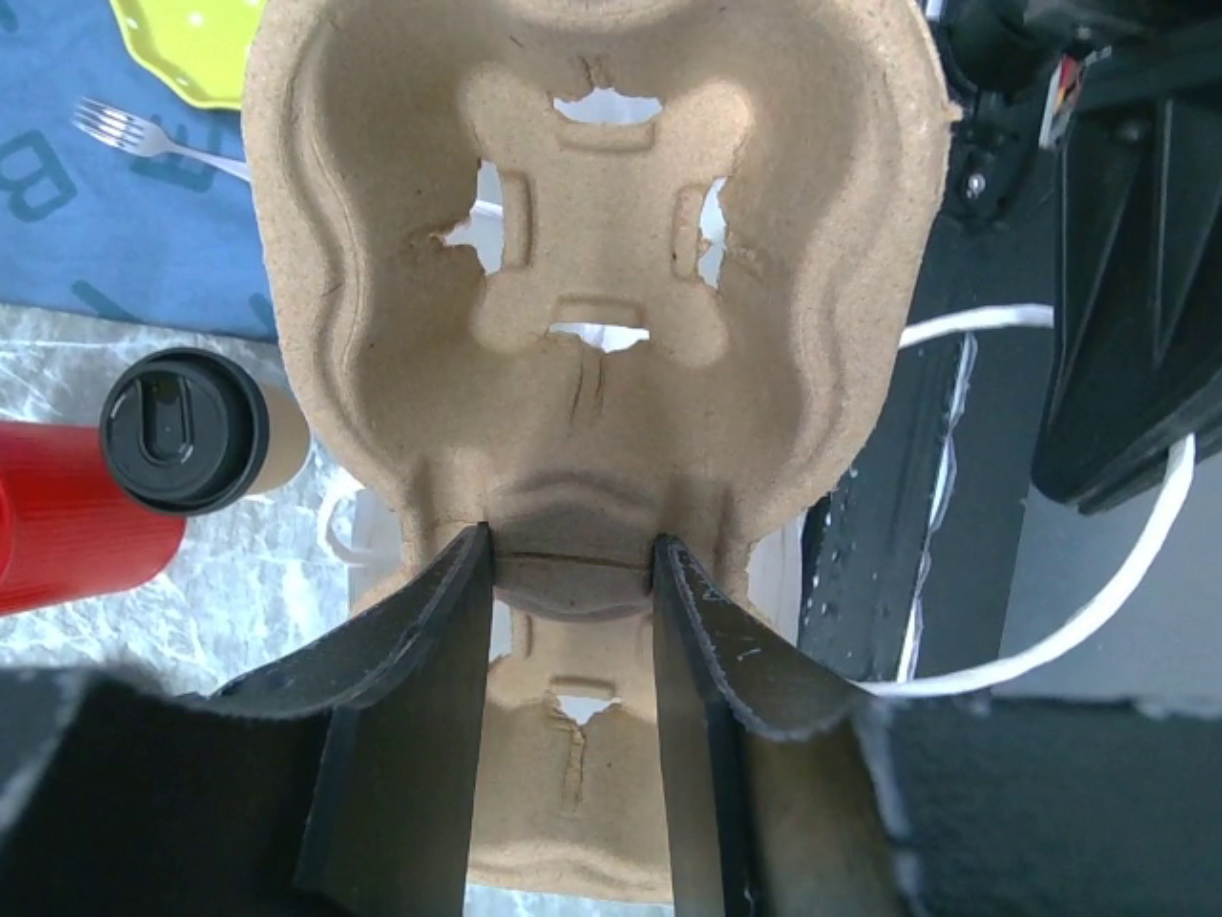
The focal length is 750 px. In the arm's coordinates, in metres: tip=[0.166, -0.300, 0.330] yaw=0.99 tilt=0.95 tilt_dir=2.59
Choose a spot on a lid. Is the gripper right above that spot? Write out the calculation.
Lid: pixel (184, 415)
Going straight down, the gripper lands at: (578, 552)
Offset right in the picture ~ -0.221 m
Offset up in the picture ~ 0.056 m
Picture right, in the arm's axes = (cos(yaw), sin(yaw)) = (cos(0.99), sin(0.99)) = (0.549, 0.836)
Picture up, in the arm's axes = (-sin(yaw), cos(yaw)) = (-0.836, 0.549)
Move = offset right * picture right + offset up * picture up = -0.221 * (0.549, 0.836) + 0.056 * (-0.836, 0.549) = (-0.168, -0.154) m
Target = tip + move = (0.166, -0.300) + (-0.168, -0.154) = (-0.002, -0.454) m
Distance to move = sqrt((-0.168)**2 + (-0.154)**2) = 0.228 m
Lined up (within 0.02 m)? 0.228 >= 0.02, so no
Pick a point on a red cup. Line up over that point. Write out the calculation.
Red cup: pixel (79, 539)
Going straight down, the gripper lands at: (578, 552)
Offset right in the picture ~ -0.288 m
Offset up in the picture ~ -0.007 m
Picture right, in the arm's axes = (cos(yaw), sin(yaw)) = (cos(0.99), sin(0.99)) = (0.549, 0.836)
Picture up, in the arm's axes = (-sin(yaw), cos(yaw)) = (-0.836, 0.549)
Move = offset right * picture right + offset up * picture up = -0.288 * (0.549, 0.836) + (-0.007) * (-0.836, 0.549) = (-0.152, -0.245) m
Target = tip + move = (0.166, -0.300) + (-0.152, -0.245) = (0.014, -0.545) m
Distance to move = sqrt((-0.152)**2 + (-0.245)**2) = 0.288 m
Already lined up (within 0.02 m)? 0.288 >= 0.02, so no
